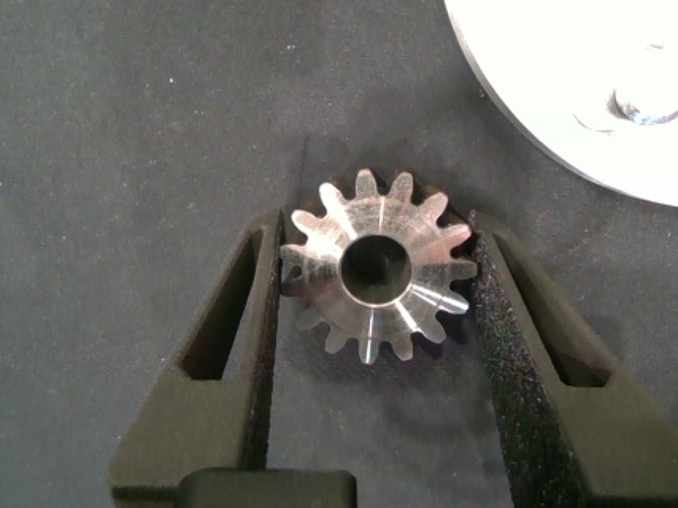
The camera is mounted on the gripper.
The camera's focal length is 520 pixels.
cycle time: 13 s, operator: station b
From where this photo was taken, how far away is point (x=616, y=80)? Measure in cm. 10.4 centimetres.
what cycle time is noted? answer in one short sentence the cycle time is 13 s.
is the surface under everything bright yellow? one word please no
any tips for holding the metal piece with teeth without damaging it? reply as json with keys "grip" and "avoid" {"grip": "close gently and evenly from both sides", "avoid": "squeezing hard on the tooth tips"}
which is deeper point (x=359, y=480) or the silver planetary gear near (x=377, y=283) Point (x=359, y=480).
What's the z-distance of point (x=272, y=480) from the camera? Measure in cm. 6.1 centimetres.
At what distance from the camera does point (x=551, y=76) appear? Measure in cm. 11.6 centimetres.
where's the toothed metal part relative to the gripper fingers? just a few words between the two fingers
